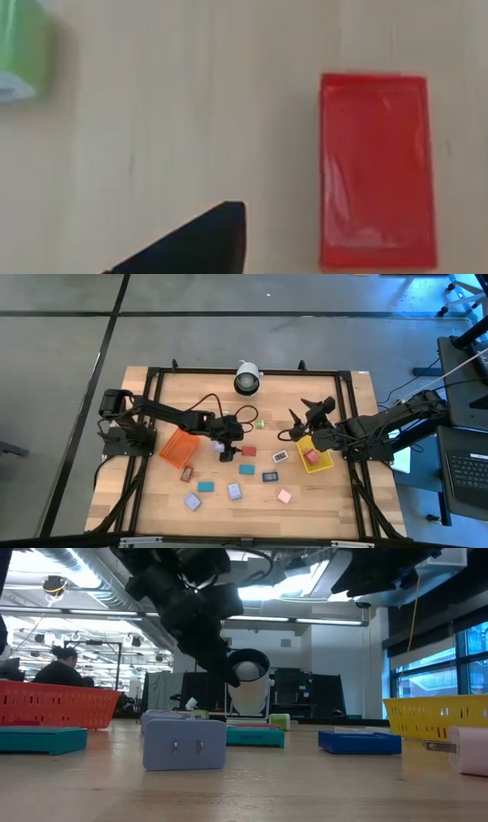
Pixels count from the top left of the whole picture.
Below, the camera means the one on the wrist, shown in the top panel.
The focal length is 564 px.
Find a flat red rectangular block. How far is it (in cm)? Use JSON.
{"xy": [376, 167], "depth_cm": 17.0}
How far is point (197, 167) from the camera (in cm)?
18.5
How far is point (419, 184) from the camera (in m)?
0.170
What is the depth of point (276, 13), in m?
0.206
